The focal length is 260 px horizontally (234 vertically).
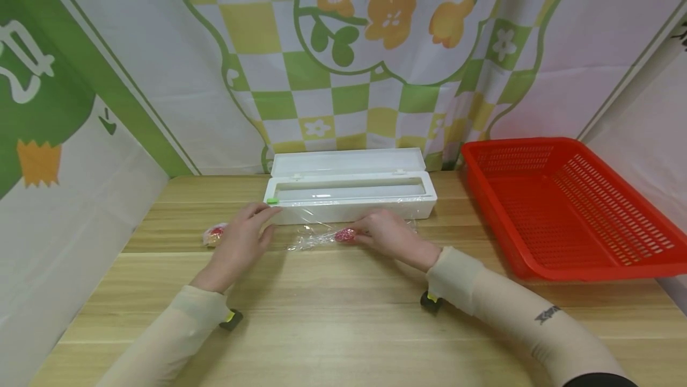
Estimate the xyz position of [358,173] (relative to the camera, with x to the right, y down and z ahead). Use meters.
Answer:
(0.014, -0.047, 0.564)

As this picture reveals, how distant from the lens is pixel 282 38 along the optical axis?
1.355ft

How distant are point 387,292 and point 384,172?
0.871 ft

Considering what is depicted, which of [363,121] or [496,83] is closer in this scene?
[496,83]

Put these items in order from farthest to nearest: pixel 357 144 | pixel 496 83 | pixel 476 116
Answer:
pixel 357 144
pixel 476 116
pixel 496 83

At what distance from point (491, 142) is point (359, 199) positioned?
0.33 meters

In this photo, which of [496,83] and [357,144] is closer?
[496,83]

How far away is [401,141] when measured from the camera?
1.940ft

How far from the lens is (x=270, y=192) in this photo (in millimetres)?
534

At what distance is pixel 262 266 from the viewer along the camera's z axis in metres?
0.49

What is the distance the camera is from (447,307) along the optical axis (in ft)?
1.44

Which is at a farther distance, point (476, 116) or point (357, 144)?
point (357, 144)

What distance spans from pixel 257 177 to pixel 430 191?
436 mm

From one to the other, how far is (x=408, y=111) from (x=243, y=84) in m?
0.32

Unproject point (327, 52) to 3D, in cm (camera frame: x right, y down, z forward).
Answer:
(-3.9, -25.1, 42.4)

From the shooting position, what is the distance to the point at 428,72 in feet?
1.53

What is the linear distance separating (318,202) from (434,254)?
0.780ft

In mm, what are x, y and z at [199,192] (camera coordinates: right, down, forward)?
(-376, -2, 648)

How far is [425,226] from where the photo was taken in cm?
56.4

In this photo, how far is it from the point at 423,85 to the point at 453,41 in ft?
0.30

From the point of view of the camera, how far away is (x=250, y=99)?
492 millimetres

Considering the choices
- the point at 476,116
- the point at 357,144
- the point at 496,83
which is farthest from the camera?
the point at 357,144

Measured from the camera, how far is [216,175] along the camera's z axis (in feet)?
2.26
